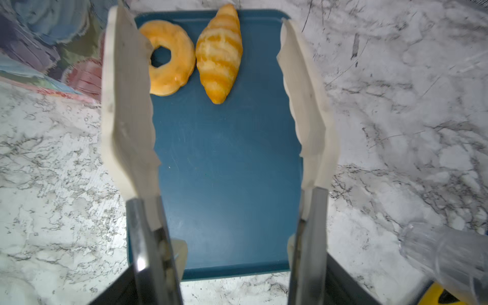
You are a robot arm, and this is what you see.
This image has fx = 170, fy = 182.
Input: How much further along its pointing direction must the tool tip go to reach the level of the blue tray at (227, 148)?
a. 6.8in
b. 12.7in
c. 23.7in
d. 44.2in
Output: a
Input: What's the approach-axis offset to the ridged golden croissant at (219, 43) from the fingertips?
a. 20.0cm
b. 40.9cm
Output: a
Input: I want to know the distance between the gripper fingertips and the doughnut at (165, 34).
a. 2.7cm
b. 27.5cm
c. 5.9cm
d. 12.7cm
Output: b
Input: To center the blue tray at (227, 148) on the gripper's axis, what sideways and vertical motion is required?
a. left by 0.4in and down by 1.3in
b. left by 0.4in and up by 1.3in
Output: a
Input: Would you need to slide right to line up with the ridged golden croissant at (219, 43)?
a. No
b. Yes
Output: a
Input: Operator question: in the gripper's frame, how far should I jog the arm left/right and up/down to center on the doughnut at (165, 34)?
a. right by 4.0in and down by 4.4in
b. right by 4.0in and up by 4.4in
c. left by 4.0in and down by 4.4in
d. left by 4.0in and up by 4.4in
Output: d
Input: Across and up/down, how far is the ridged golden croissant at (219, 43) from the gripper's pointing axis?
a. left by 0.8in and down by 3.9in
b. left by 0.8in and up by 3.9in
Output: b
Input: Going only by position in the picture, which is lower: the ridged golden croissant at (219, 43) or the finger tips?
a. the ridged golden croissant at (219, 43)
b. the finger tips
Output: b
